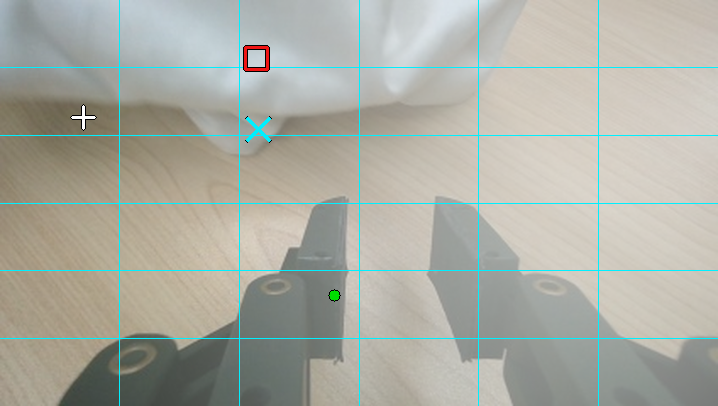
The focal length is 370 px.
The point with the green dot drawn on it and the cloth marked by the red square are 88 millimeters apart.
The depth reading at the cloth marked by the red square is 122 millimeters.
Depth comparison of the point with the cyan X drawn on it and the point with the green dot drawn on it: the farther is the point with the cyan X drawn on it.
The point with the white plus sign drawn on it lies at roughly 152 millimeters from the camera.
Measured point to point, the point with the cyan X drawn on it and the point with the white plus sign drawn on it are 75 millimeters apart.
